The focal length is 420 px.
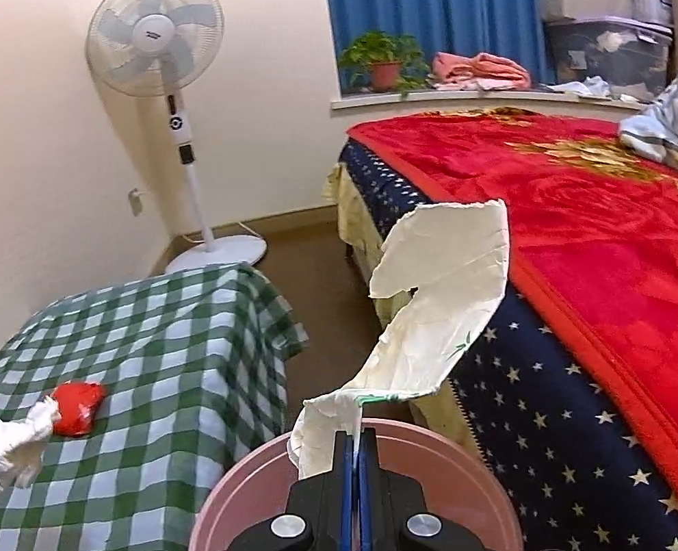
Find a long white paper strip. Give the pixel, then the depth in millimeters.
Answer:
[443,298], 135 millimeters

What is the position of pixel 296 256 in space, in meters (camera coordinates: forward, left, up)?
(1.541, 0.155, 0.072)

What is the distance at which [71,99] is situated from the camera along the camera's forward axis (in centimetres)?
94.1

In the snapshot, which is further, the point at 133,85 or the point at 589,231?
the point at 133,85

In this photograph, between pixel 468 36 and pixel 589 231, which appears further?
pixel 468 36

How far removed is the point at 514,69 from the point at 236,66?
1131mm

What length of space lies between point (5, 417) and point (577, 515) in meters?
0.631

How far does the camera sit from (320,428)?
131 mm

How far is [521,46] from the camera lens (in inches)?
78.77

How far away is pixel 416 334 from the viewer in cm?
13.5

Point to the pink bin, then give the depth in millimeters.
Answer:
(245, 496), 319 millimeters

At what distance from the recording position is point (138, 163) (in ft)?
4.628

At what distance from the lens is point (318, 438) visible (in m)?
0.130

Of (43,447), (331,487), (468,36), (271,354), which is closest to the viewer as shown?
(331,487)

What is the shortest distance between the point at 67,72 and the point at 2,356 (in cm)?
82.8

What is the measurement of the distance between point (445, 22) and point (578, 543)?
7.878ft

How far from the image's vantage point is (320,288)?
1.310 metres

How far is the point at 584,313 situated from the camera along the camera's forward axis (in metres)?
0.231

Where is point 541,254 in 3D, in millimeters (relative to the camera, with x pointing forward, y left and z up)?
(302, -157, 20)
